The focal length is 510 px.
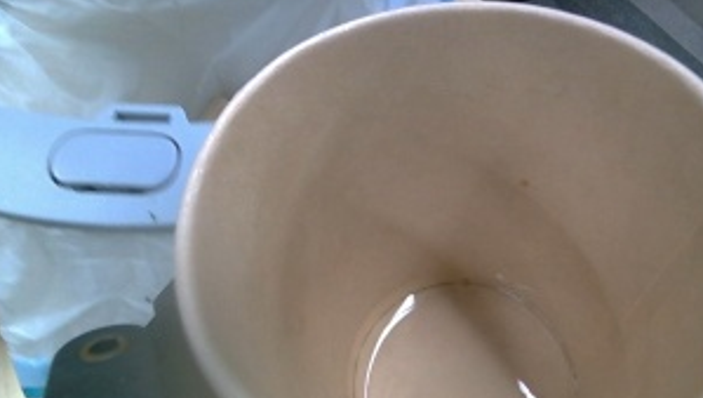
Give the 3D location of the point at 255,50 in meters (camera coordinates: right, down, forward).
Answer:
(-0.063, -0.098, 0.347)

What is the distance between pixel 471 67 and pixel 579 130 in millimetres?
25

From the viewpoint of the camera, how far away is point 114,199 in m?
0.168

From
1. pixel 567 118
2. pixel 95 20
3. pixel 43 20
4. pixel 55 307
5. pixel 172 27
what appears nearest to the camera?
pixel 567 118

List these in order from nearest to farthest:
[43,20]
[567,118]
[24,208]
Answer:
[567,118] < [24,208] < [43,20]

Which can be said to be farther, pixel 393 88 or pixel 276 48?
pixel 276 48

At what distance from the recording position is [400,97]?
0.350 feet

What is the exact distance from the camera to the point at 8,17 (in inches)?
9.45

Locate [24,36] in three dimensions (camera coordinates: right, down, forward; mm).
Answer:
(-147, -73, 247)

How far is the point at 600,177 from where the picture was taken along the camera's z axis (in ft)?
0.321

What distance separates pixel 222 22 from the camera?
32.2 cm

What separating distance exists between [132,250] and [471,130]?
0.128m

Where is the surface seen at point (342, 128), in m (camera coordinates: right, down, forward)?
(-0.002, -0.014, 0.104)

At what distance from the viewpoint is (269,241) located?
0.095 meters

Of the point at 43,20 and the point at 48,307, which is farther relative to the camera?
the point at 43,20

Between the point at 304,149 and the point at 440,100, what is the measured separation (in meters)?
0.032

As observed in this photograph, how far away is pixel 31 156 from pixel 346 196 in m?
0.115

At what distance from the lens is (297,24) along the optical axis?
32.3 centimetres

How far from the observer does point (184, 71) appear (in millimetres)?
354

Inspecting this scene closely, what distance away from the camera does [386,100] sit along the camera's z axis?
10.6 centimetres

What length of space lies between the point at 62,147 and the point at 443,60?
0.444ft

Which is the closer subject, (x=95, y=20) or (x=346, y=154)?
(x=346, y=154)

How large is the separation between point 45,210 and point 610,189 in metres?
0.162
